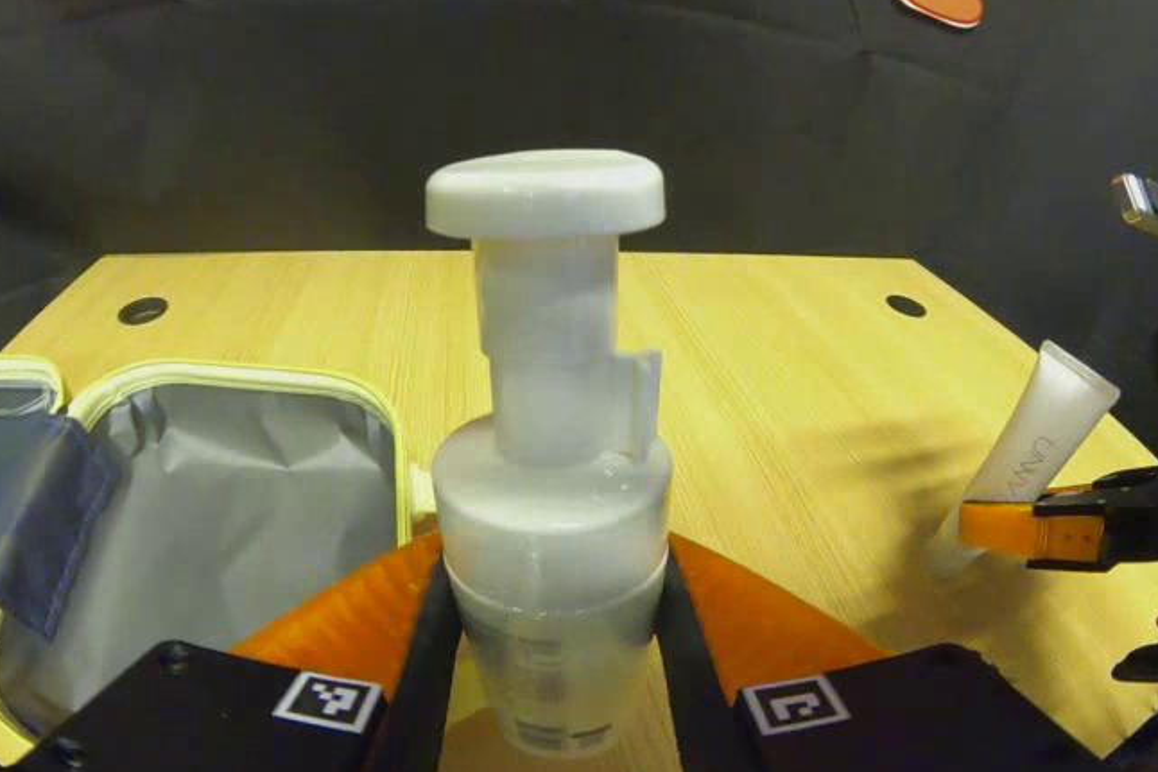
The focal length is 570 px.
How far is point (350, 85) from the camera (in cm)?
49.7
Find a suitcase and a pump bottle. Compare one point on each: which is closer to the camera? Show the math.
Suitcase: pixel (131, 509), depth: about 28.5 cm
Pump bottle: pixel (551, 489), depth: about 9.5 cm
Depths: 9.5 < 28.5
Closer to the camera: pump bottle
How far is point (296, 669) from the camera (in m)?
0.067
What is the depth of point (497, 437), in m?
0.102
